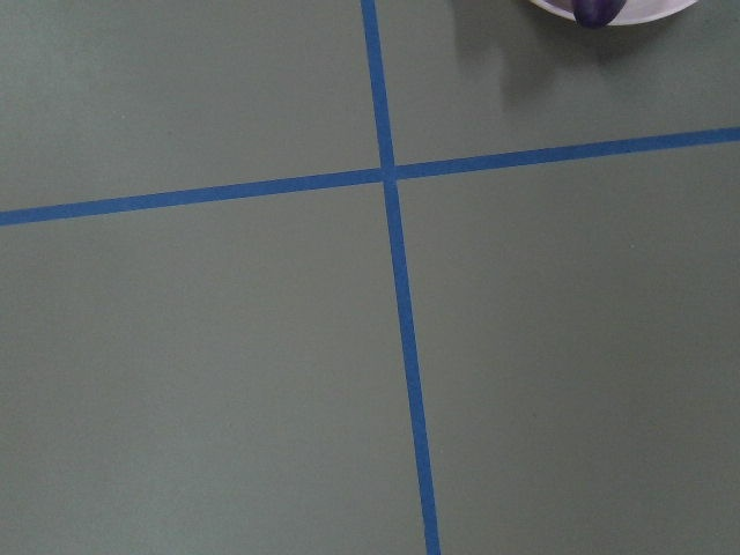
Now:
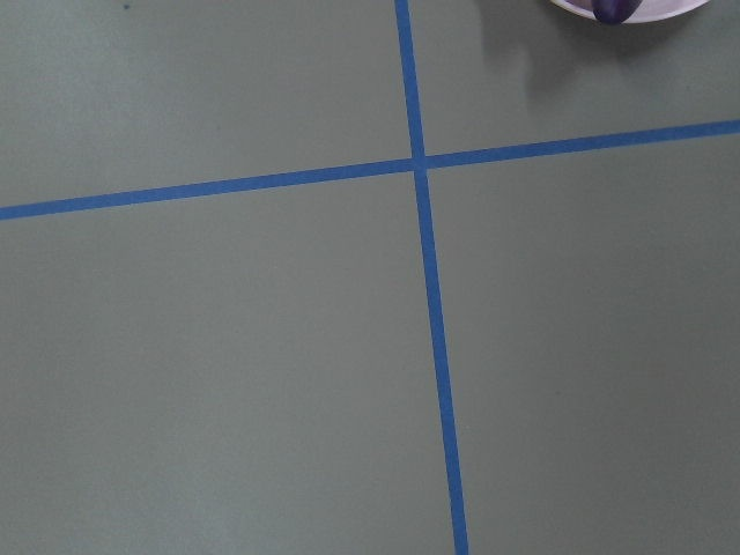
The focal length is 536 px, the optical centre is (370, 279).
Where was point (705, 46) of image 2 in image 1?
[690, 51]
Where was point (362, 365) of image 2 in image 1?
[328, 392]
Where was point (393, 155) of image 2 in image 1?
[360, 165]
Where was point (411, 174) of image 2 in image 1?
[379, 184]
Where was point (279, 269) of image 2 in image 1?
[236, 289]
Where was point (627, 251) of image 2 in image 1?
[607, 268]
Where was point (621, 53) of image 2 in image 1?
[602, 58]
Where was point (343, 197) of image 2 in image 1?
[307, 210]
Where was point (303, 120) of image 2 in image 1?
[262, 126]
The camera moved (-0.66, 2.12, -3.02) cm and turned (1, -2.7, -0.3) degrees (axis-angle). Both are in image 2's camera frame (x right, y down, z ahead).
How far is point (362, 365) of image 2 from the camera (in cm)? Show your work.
Match in image 1: (328, 392)
Lens distortion: small
Without the rotation = (328, 392) rotated by (-1, 2.7, 0.3) degrees = (353, 401)
Shift in y = 401 - 365 = 36 px
Pixels from centre = 401 - 279 = 122 px
Depth = (focal length * move down - pixels from centre * move ahead) / shift = (536 * 2.12 - 122 * (-3.02)) / 36 = (1136.32 - (-368.44)) / 36 = 1504.76 / 36 = 41.8 cm
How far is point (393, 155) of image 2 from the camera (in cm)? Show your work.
Match in image 1: (360, 165)
Lens distortion: small
Without the rotation = (360, 165) rotated by (-1, 2.7, 0.3) degrees = (386, 175)
Shift in y = 175 - 155 = 20 px
Pixels from centre = 175 - 279 = -104 px
Depth = (focal length * move down - pixels from centre * move ahead) / shift = (536 * 2.12 - (-104) * (-3.02)) / 20 = (1136.32 - 314.08) / 20 = 822.24 / 20 = 41.1 cm
